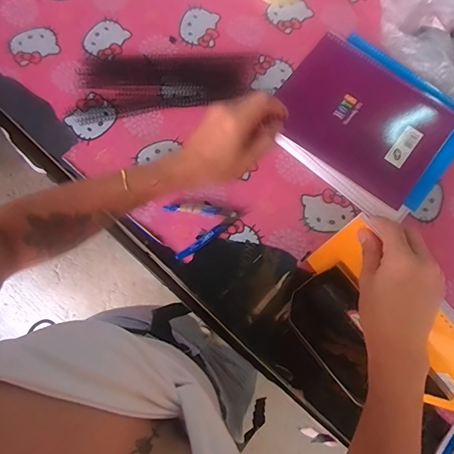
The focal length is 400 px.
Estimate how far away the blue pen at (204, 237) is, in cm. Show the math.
Opposite edges: (177, 260), (237, 212)
True span across the view: about 11.5 cm
Apparent span = sqrt((237 - 177)^2 + (260 - 212)^2) = 77 px
Depth = focal length * true span / apparent span = 400 * 11.5 / 77 = 59.7 cm
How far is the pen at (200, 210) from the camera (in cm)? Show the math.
Opposite edges: (163, 206), (238, 213)
True span across the view: about 11.5 cm
Apparent span = sqrt((238 - 163)^2 + (213 - 206)^2) = 75 px
Depth = focal length * true span / apparent span = 400 * 11.5 / 75 = 61.3 cm
